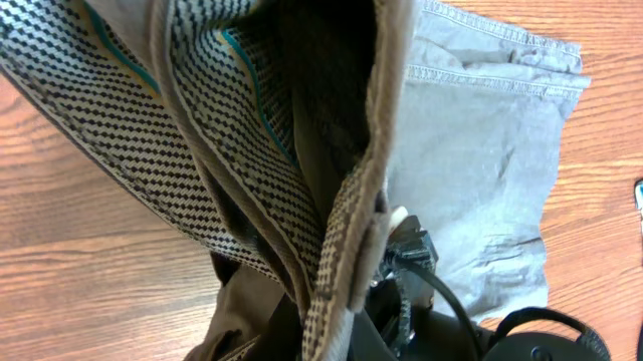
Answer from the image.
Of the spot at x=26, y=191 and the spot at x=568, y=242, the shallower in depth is the spot at x=26, y=191.
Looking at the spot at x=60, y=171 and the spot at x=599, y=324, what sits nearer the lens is the spot at x=60, y=171.
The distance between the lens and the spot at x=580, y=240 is 412 mm.
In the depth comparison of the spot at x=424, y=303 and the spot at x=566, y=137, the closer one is the spot at x=424, y=303.
